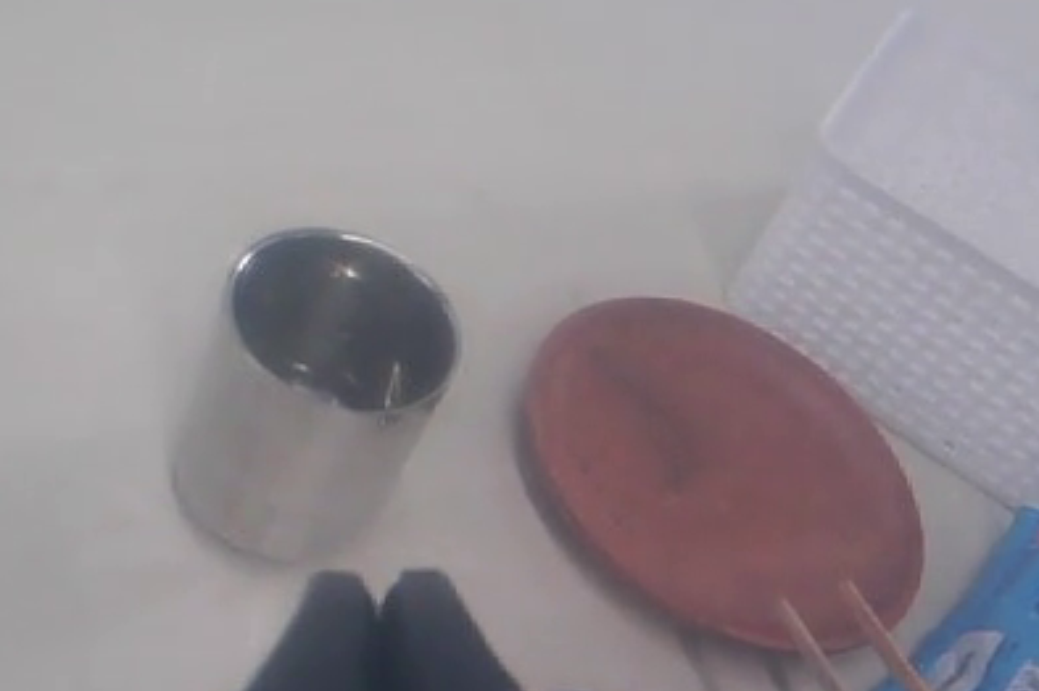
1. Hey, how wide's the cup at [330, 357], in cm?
6.0
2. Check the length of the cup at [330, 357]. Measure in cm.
9.7
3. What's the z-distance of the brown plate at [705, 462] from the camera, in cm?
46.8
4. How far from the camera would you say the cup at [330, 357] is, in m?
0.380
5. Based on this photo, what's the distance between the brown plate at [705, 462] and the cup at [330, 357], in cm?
16.2
